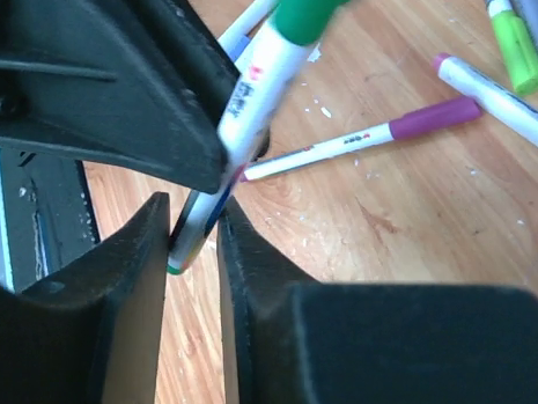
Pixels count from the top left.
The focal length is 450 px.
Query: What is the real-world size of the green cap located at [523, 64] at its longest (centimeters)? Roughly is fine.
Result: 4 cm
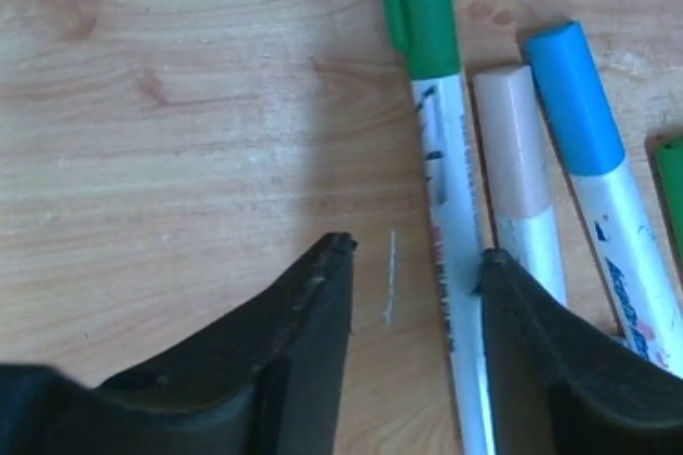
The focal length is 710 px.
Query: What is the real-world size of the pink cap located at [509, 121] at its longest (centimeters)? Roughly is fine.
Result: 3 cm
